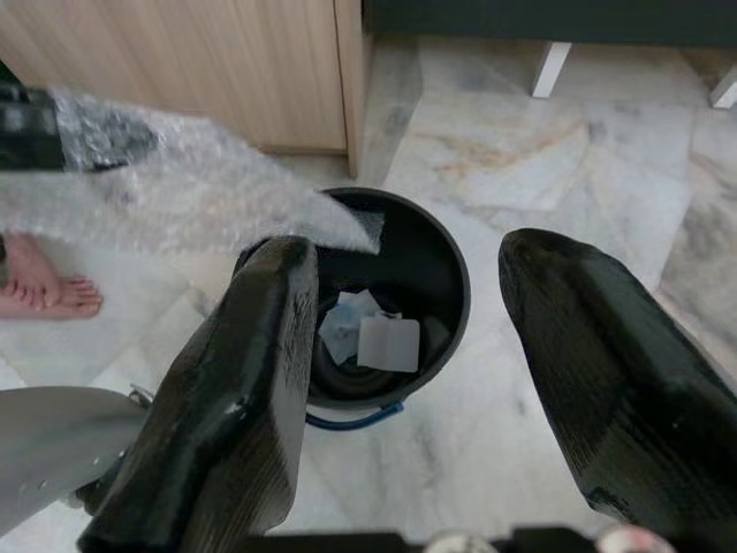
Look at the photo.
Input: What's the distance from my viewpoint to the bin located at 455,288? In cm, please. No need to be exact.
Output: Depth: 61 cm.
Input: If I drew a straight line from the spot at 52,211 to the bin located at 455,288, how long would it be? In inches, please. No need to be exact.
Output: Looks like 18 in.
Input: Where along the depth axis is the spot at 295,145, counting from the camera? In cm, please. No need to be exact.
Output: It's roughly 91 cm from the lens.
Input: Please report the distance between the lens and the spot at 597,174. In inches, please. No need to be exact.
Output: Its depth is about 38 in.
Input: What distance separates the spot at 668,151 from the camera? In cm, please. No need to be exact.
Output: 97 cm from the camera.
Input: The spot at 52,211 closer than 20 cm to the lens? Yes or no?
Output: no
